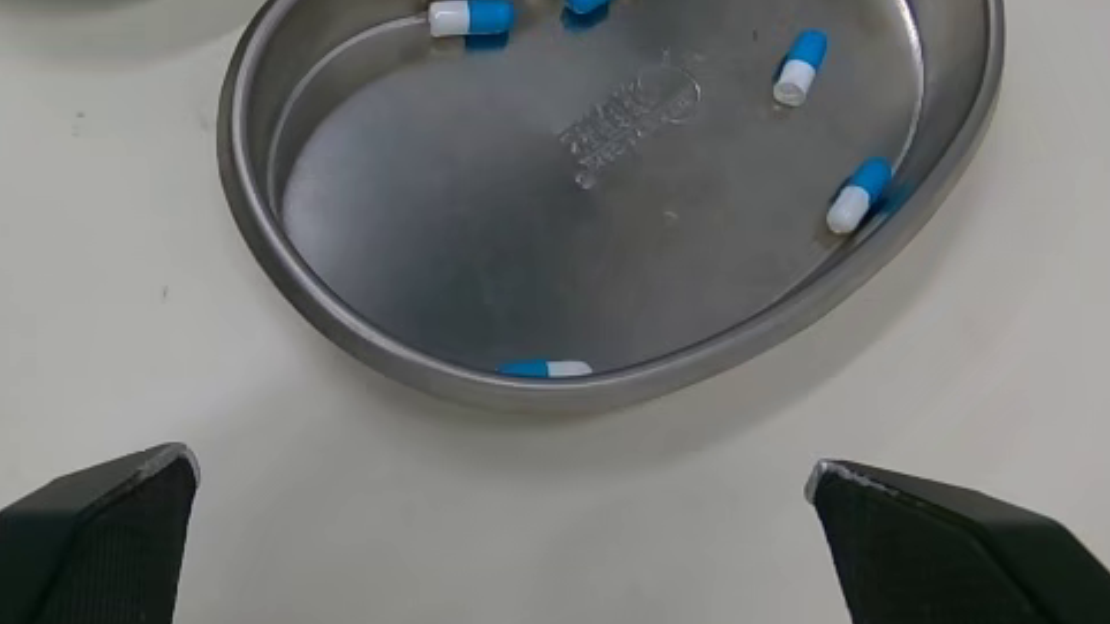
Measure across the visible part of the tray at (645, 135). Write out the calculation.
Real size ≈ 15.7 cm
Endpoints: (222, 135), (979, 135)
Size in the image = 979 - 222 = 757 px
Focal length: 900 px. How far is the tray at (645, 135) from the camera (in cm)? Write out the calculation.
Depth = focal length × real size / size in the image = 900 × 15.7 / 757 = 18.7 cm
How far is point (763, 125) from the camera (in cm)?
20.7
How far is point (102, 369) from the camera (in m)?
0.181
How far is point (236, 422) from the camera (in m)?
0.179
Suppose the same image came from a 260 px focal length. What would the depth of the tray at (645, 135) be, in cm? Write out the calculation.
Depth = focal length × real size / size in the image = 260 × 15.7 / 757 = 5.4 cm
